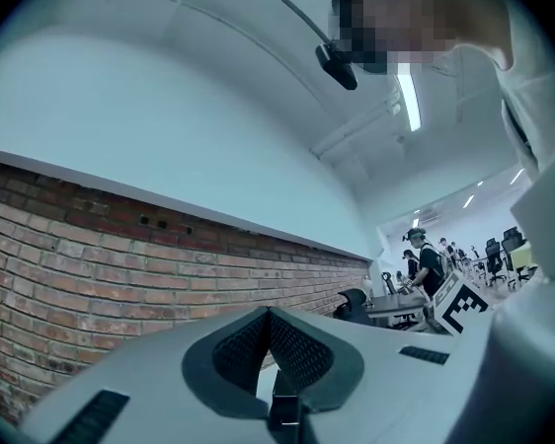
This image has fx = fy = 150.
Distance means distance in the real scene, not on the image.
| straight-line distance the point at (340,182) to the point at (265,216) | 233.2 centimeters. |
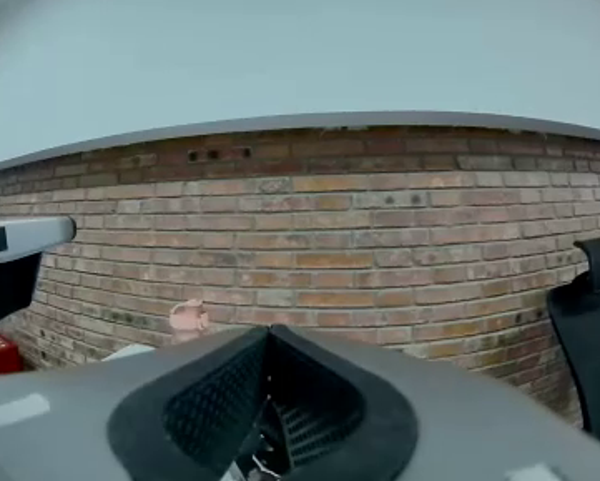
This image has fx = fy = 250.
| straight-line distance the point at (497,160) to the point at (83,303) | 169.2 centimeters. |
